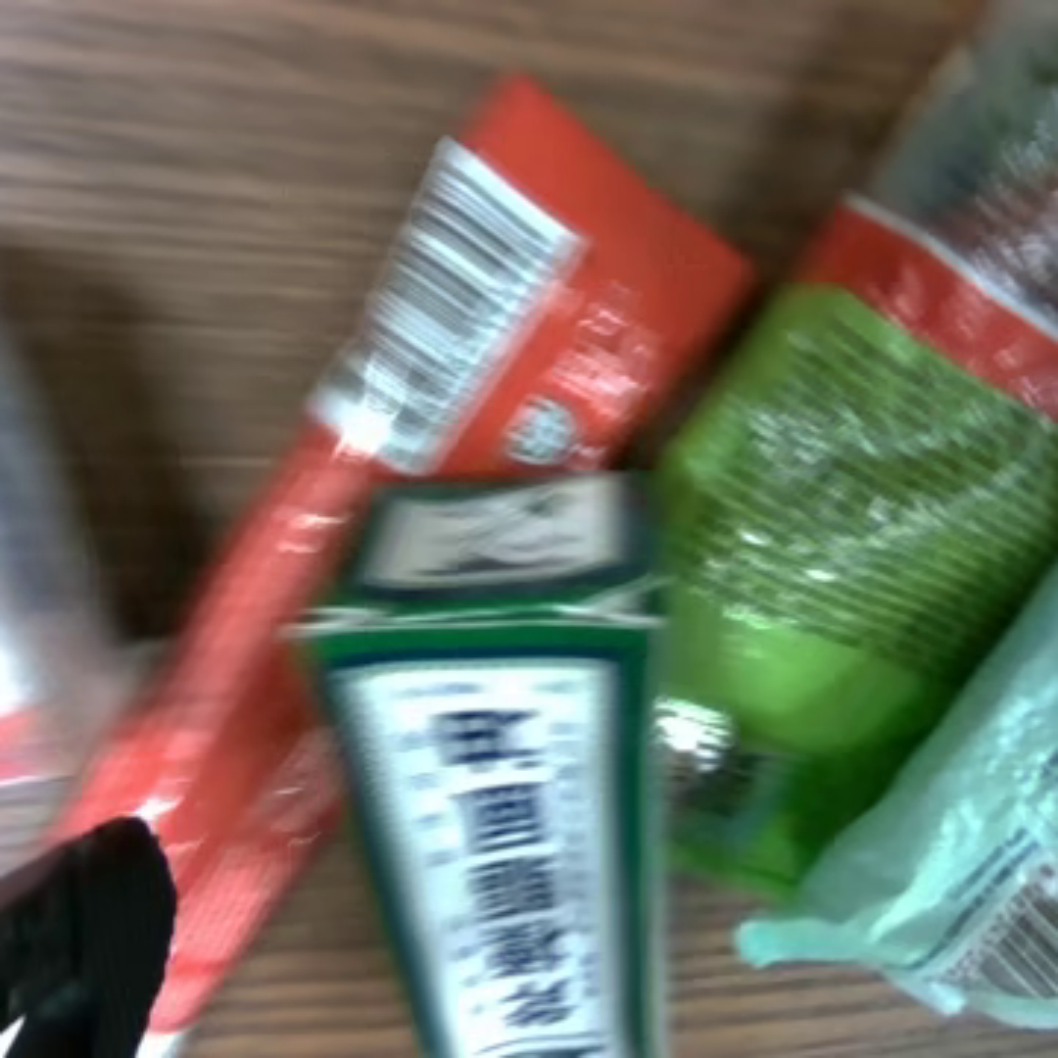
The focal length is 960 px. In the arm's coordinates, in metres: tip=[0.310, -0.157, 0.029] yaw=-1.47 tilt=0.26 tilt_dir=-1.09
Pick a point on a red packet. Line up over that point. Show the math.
Red packet: pixel (559, 295)
Going straight down, the gripper lands at: (627, 839)
Error right in the picture ≈ -0.001 m
Error up in the picture ≈ 0.052 m
Picture right, in the arm's axes = (cos(yaw), sin(yaw)) = (cos(-1.47), sin(-1.47)) = (0.101, -0.995)
Picture up, in the arm's axes = (-sin(yaw), cos(yaw)) = (0.995, 0.101)
Move = error right · picture right + error up · picture up = -0.001 · (0.101, -0.995) + 0.052 · (0.995, 0.101) = (0.052, 0.006) m
New position = tip + move = (0.310, -0.157) + (0.052, 0.006) = (0.362, -0.151) m
Length of the move = √(0.052² + 0.006²) = 0.052 m
Lined up to begin with (within 0.02 m)? 0.052 ≥ 0.02, so no
